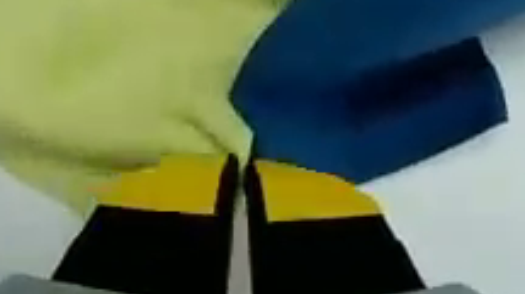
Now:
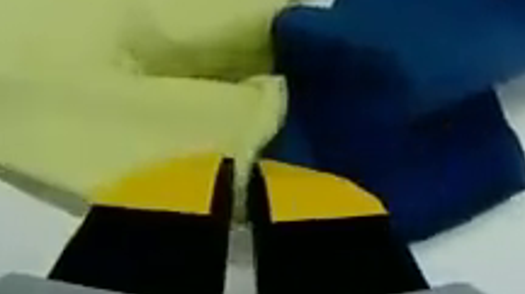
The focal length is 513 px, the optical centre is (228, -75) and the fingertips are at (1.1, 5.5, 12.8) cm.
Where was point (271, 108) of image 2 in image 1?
[264, 7]
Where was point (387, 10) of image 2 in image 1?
out of view
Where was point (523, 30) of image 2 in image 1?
out of view
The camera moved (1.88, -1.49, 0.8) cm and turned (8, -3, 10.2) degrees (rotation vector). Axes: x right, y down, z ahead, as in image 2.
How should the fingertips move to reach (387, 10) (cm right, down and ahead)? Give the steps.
In image 1: out of view, so can't triangulate
Depth by eye ≈ 15.5 cm
Right of the camera ≈ 5.0 cm
Down from the camera ≈ 2.7 cm
From the fingertips = (right, down, depth) - fingertips = (5.0, 2.7, 15.5) - (1.1, 5.5, 12.8) = (3.9, -2.8, 2.7) cm
Between the fingers? no
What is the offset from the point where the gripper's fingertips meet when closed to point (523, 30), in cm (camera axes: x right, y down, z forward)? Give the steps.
In image 1: out of view, so can't triangulate
Depth by eye ≈ 13.5 cm
Right of the camera ≈ 8.9 cm
Down from the camera ≈ 3.2 cm
From the fingertips = (right, down, depth) - fingertips = (8.9, 3.2, 13.5) - (1.1, 5.5, 12.8) = (7.8, -2.3, 0.7) cm
Between the fingers? no
